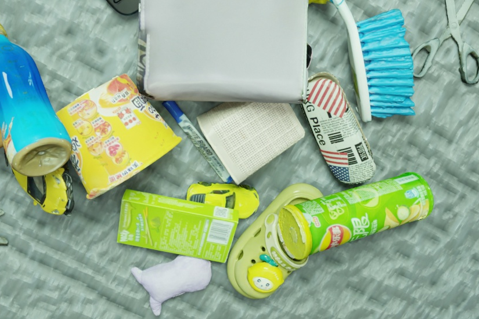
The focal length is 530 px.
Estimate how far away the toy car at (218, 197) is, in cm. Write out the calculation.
Edges: (191, 184), (257, 207)
Physical size across the view ≈ 9.9 cm
Size in the image = √((257 - 191)² + (207 - 184)²) = 70 px
Depth = focal length × physical size / size in the image = 530 × 9.9 / 70 = 75.0 cm
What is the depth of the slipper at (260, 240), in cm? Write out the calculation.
Edges: (322, 194), (234, 289)
Physical size across the view ≈ 18.3 cm
Size in the image = √((322 - 234)² + (289 - 194)²) = 129 px
Depth = focal length × physical size / size in the image = 530 × 18.3 / 129 = 75.2 cm
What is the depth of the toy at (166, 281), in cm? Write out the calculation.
Edges: (149, 294), (210, 261)
Physical size across the view ≈ 9.9 cm
Size in the image = √((210 - 149)² + (294 - 261)²) = 69 px
Depth = focal length × physical size / size in the image = 530 × 9.9 / 69 = 76.0 cm
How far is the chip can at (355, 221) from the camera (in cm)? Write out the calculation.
Edges: (279, 237), (432, 194)
Physical size across the view ≈ 21.6 cm
Size in the image = √((432 - 279)² + (237 - 194)²) = 159 px
Depth = focal length × physical size / size in the image = 530 × 21.6 / 159 = 72.0 cm
